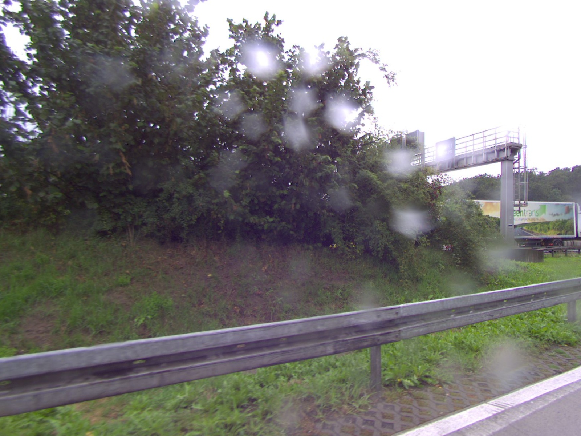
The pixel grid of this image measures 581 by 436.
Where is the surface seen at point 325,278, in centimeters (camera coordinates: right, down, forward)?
(71, 114, 703)

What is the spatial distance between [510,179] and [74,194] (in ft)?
66.6

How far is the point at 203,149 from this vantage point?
6.88 m

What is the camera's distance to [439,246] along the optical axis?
9465mm

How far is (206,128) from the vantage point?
22.0ft

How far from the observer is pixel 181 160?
6.19m

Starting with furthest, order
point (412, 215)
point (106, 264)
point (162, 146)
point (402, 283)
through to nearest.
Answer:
1. point (412, 215)
2. point (402, 283)
3. point (162, 146)
4. point (106, 264)

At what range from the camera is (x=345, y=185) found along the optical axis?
648 cm

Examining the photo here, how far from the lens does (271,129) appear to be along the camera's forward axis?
20.4 feet

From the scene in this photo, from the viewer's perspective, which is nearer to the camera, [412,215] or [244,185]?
[244,185]

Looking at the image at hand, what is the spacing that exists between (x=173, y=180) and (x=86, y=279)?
6.62 ft

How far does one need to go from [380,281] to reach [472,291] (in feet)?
6.88

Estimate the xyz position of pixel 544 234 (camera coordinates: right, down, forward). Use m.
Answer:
(20.60, 1.27, 27.93)

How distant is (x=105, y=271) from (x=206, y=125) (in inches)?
120

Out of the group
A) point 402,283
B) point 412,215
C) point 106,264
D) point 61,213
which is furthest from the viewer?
point 412,215

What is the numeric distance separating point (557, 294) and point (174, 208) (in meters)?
5.93

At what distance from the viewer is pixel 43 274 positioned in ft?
16.5

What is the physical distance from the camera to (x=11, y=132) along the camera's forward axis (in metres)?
5.13

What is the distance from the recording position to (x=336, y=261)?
7431 mm

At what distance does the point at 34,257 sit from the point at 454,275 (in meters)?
7.88

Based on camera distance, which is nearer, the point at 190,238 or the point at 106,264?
the point at 106,264

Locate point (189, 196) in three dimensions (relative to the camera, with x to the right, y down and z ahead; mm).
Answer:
(-1859, -383, 6701)

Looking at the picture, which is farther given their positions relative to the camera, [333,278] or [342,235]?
[342,235]
